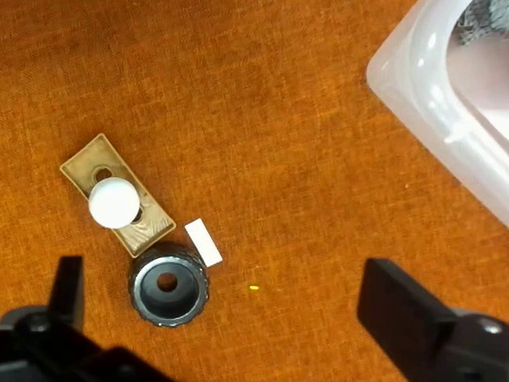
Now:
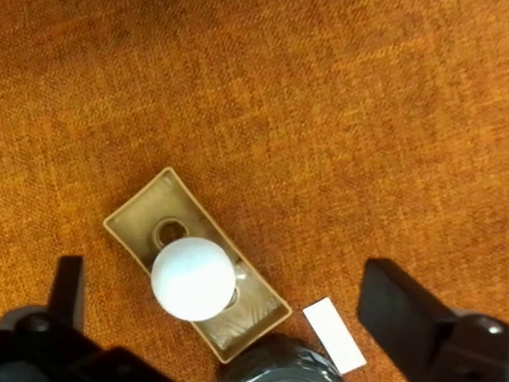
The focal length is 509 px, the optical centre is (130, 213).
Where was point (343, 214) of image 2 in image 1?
[210, 166]
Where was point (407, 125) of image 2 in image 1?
[250, 111]
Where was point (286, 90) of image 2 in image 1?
[177, 86]
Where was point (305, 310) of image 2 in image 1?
[186, 226]
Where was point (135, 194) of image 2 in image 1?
[81, 149]
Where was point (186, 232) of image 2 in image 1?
[112, 175]
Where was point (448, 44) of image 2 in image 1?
[276, 61]
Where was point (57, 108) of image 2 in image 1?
[32, 92]
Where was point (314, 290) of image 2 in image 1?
[191, 214]
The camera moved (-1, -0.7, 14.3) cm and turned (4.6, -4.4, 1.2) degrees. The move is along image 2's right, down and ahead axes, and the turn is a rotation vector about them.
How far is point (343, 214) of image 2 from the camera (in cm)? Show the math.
Same point in image 1: (210, 166)
Lens distortion: small
With the camera's turn undone = (210, 166) rotated by (-4.6, 4.4, -1.2) degrees = (250, 205)
Parallax in x = 250 − 343 = -93 px
Pixels from centre = 250 − 130 = 120 px
Depth = (focal length × move right − pixels from centre × move ahead) / parallax = (509 × (-1) − 120 × 14.3) / (-93) = (-509 − 1716) / (-93) = -2225 / (-93) = 23.9 cm
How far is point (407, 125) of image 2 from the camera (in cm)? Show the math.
Same point in image 1: (250, 111)
Lens distortion: small
With the camera's turn undone = (250, 111) rotated by (-4.6, 4.4, -1.2) degrees = (288, 148)
Parallax in x = 288 − 407 = -119 px
Pixels from centre = 288 − 130 = 158 px
Depth = (focal length × move right − pixels from centre × move ahead) / parallax = (509 × (-1) − 158 × 14.3) / (-119) = (-509 − 2259.4) / (-119) = -2768.4 / (-119) = 23.3 cm
